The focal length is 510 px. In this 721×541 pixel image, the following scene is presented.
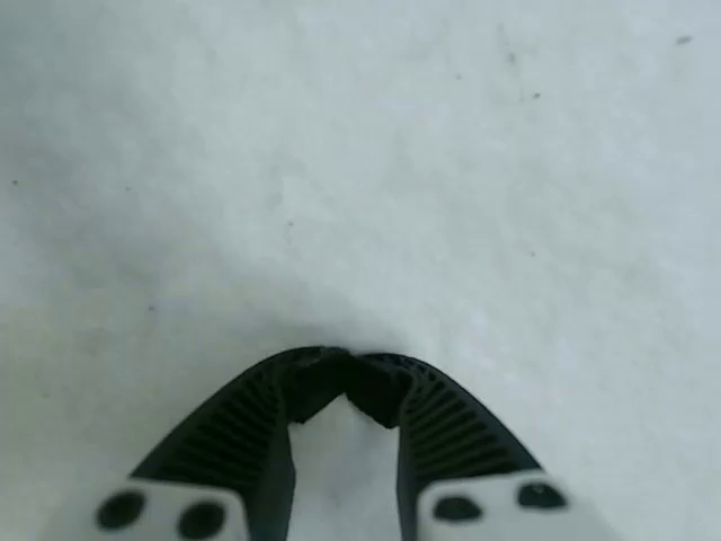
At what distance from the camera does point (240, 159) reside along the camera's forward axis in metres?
0.130

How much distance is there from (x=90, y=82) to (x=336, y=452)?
4.47 inches

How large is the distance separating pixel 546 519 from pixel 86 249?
0.119 m

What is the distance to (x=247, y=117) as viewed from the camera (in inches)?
5.08

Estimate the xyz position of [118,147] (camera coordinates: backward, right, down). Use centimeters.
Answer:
(-12.6, -6.2, -3.1)

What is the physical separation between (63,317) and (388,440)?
0.091 meters

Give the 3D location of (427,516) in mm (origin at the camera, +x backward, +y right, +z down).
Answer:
(-75, 8, 36)

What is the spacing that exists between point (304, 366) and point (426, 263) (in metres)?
0.046

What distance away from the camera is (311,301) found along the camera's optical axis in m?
0.138

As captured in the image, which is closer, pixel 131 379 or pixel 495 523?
pixel 495 523

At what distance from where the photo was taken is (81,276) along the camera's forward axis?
12.9 centimetres

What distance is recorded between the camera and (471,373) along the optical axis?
14.7 cm

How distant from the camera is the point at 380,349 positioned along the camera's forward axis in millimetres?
141

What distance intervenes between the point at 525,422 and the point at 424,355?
0.038 metres

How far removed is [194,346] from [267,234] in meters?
0.036

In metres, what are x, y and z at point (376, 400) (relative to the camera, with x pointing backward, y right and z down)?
(-0.124, 0.002, 0.032)

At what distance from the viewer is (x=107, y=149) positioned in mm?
126

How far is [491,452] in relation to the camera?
8.9 cm

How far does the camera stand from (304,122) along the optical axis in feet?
0.430

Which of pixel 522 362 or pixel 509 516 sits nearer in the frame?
pixel 509 516
